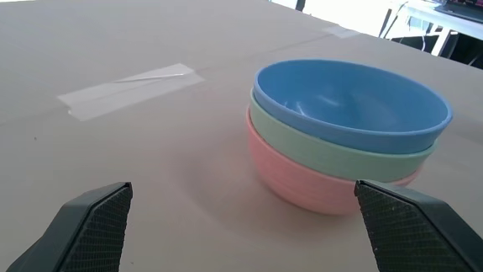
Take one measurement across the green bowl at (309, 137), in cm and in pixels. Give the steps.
Physical span ≈ 10.9 cm
Edge pixels: (251, 121), (417, 168)
Span in pixels = √((417 - 251)² + (168 - 121)²) = 173 px
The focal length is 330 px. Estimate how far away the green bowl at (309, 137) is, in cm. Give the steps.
Distance = focal length · physical span / span in pixels = 330 · 10.9 / 173 = 20.8 cm
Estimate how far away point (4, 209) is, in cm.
22.5
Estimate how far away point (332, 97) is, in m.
0.292
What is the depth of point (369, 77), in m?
0.278
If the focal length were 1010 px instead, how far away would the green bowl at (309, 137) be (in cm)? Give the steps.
Distance = focal length · physical span / span in pixels = 1010 · 10.9 / 173 = 63.6 cm
